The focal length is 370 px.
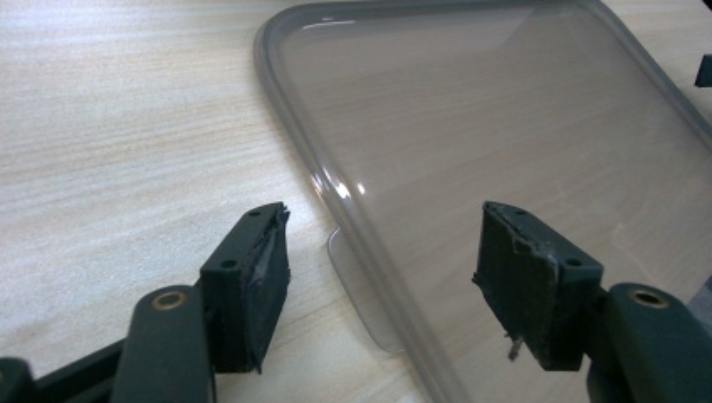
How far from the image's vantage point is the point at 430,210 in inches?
5.85

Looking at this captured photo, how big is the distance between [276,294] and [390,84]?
4.75 inches

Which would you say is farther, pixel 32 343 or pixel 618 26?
pixel 618 26

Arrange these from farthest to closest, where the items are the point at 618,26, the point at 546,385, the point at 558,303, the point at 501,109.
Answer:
the point at 618,26 > the point at 501,109 > the point at 546,385 > the point at 558,303

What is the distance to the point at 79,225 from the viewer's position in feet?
0.326

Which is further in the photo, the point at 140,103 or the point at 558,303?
the point at 140,103

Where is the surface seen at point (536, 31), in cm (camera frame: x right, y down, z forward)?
(12.5, -11.9, 25.2)

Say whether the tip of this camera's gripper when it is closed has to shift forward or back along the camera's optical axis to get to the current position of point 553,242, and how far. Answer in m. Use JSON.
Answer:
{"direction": "back", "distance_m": 0.040}

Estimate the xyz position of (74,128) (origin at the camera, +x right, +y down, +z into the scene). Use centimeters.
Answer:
(-8.5, -2.2, 10.9)

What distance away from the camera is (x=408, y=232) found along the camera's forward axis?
0.140 meters

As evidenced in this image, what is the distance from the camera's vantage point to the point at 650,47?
0.325 m

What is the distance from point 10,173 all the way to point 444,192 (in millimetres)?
143

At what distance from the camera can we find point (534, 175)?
18.4 cm

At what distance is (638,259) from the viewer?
0.188 metres

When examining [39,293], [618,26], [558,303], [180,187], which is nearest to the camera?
[558,303]

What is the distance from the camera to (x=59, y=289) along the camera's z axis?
9.2 cm

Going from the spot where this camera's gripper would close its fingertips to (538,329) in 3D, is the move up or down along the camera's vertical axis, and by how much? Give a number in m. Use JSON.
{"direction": "down", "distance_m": 0.018}

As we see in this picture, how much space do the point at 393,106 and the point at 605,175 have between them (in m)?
0.137

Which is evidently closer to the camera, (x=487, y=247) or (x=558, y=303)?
(x=558, y=303)

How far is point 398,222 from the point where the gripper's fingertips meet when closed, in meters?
0.027

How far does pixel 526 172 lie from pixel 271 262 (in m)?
0.149

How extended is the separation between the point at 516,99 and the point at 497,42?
0.045 meters

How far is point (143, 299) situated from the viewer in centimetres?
6.3

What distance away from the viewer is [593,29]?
292mm

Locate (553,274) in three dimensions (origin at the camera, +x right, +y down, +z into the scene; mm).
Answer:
(36, 13, 67)

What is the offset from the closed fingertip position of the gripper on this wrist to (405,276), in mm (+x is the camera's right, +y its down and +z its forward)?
(8, 19, 18)

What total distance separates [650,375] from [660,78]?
35.6 cm
